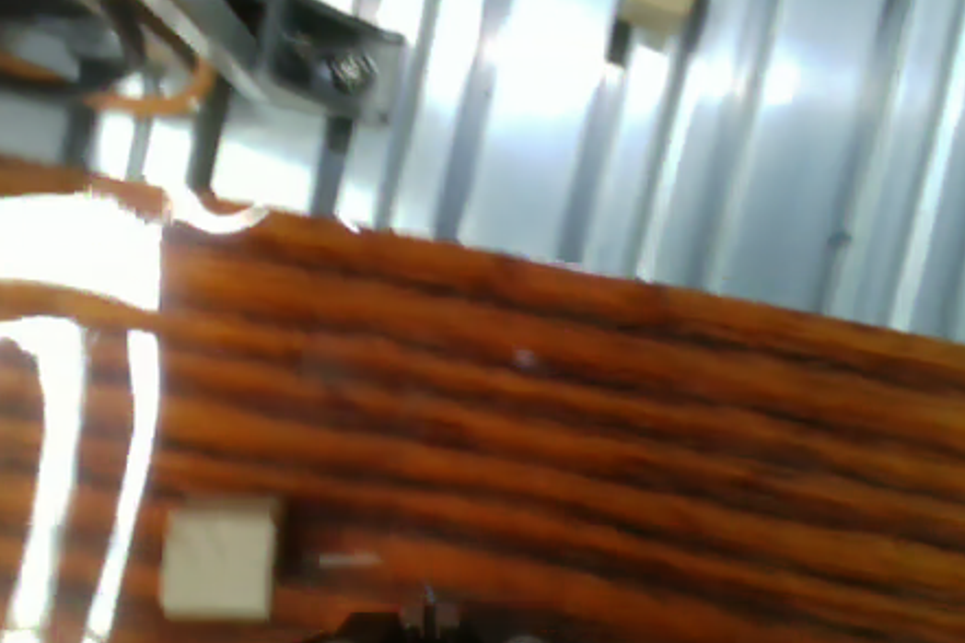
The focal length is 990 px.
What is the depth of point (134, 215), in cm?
31.2
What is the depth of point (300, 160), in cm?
31.1
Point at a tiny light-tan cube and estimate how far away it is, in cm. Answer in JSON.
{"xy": [219, 534], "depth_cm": 28.5}
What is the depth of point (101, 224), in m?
0.312
